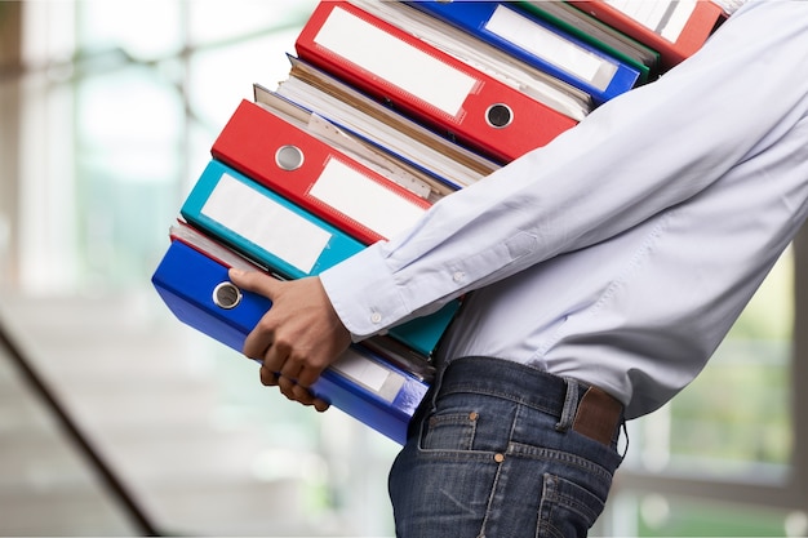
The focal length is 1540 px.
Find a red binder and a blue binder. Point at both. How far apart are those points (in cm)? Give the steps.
Red binder: pixel (316, 174), depth: about 164.5 cm
Blue binder: pixel (242, 315), depth: about 161.7 cm
Offset across the image: about 16.9 cm
Depth offset = 164.5 - 161.7 = 2.8 cm
Distance = sqrt(offset across the image^2 + depth offset^2) = sqrt(16.9^2 + 2.8^2) = 17.1 cm
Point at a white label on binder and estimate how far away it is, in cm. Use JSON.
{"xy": [395, 61], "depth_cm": 165.9}
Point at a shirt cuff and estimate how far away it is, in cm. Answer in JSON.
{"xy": [364, 293], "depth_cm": 156.0}
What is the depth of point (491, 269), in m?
1.564
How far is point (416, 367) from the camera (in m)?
1.634
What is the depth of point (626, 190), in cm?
155.8
